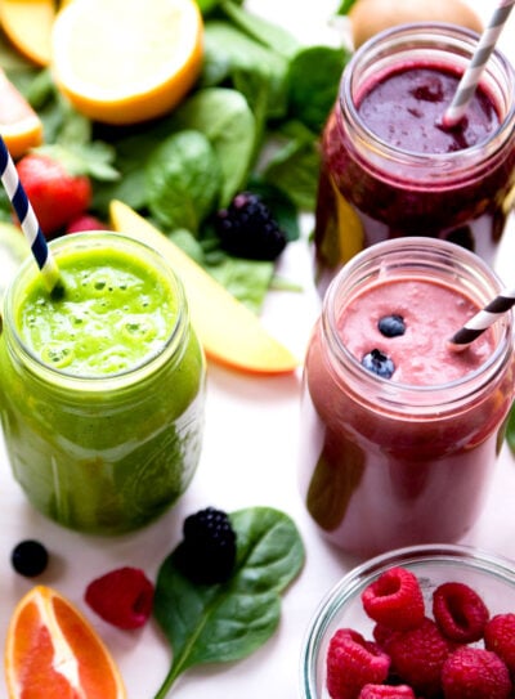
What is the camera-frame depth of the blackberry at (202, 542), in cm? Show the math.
Edge pixels: (207, 507), (207, 586)
True size parallel to the image plane ≈ 3.3 cm
Size in the image = 586 - 507 = 79 px
Focal length ≈ 1460 px
Distance from the camera = focal length · true size / size in the image = 1460 · 3.3 / 79 = 61.0 cm
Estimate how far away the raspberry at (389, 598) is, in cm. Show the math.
Edge pixels: (396, 566), (396, 631)
True size parallel to the image plane ≈ 2.4 cm
Size in the image = 631 - 566 = 65 px
Distance from the camera = focal length · true size / size in the image = 1460 · 2.4 / 65 = 53.9 cm
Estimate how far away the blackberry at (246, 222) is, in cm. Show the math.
Edge pixels: (215, 231), (283, 231)
True size parallel to the image plane ≈ 3.2 cm
Size in the image = 283 - 215 = 68 px
Distance from the camera = focal length · true size / size in the image = 1460 · 3.2 / 68 = 68.7 cm
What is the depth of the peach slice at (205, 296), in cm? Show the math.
Edge pixels: (111, 201), (284, 374)
True size parallel to the image plane ≈ 11.2 cm
Size in the image = √((284 - 111)² + (374 - 201)²) = 245 px
Distance from the camera = focal length · true size / size in the image = 1460 · 11.2 / 245 = 66.7 cm
